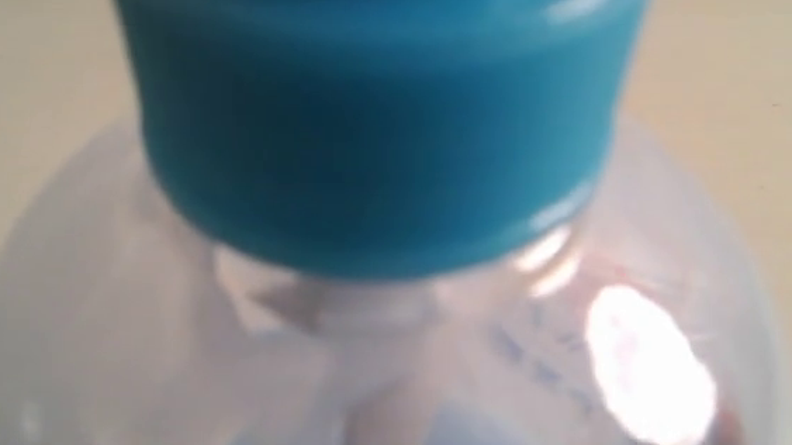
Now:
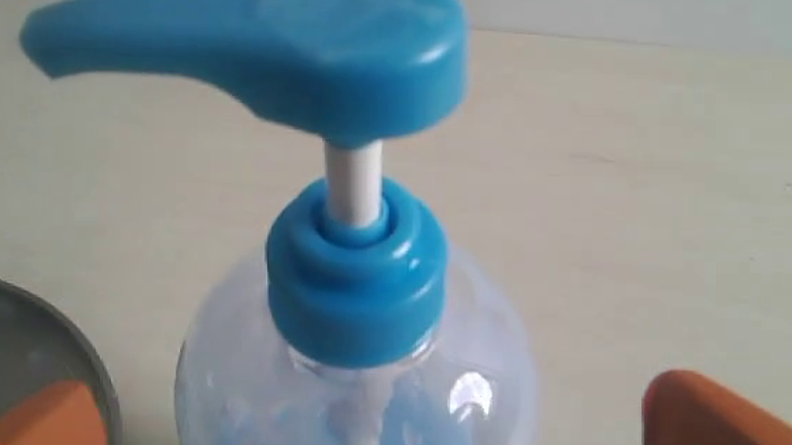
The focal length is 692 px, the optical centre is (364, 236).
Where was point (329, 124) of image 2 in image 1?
moved
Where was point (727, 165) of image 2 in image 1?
[706, 90]
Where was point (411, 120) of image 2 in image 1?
moved
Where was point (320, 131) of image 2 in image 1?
moved
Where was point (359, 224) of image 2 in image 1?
out of view
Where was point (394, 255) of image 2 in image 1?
out of view
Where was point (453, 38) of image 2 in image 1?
moved
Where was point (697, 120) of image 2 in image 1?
[659, 48]
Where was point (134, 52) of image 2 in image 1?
moved
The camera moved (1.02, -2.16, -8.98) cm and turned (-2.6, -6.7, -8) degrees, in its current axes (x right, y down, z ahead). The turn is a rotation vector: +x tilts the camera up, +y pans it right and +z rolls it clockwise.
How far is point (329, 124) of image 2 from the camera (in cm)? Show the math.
Same point in image 1: it moved, so can't triangulate
Estimated depth: about 9.3 cm
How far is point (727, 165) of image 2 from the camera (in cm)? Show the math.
Same point in image 1: (706, 90)
Lens distortion: small
With the camera's turn undone = (706, 90) rotated by (2.6, 6.7, 8) degrees = (838, 105)
Disparity in x = 838 - 727 = 111 px
Pixels from centre = 838 - 364 = 474 px
Depth = (focal length * move right - pixels from centre * move ahead) / disparity = (692 * 1.02 - 474 * (-8.98)) / 111 = (705.84 - (-4256.52)) / 111 = 4962.36 / 111 = 44.7 cm
